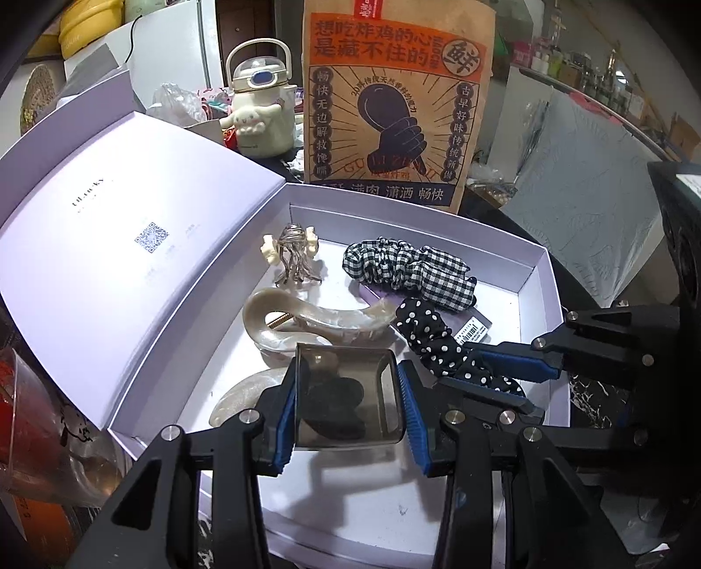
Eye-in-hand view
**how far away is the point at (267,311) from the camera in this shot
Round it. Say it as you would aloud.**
fifteen centimetres

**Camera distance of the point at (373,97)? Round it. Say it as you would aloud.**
seventeen centimetres

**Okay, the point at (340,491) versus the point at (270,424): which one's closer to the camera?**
the point at (270,424)

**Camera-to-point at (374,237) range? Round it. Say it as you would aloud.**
twenty-two centimetres

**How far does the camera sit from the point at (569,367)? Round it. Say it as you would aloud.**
ten centimetres

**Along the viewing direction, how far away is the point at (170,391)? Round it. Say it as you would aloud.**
thirteen centimetres

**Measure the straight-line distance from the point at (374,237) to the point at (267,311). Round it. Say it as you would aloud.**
twelve centimetres

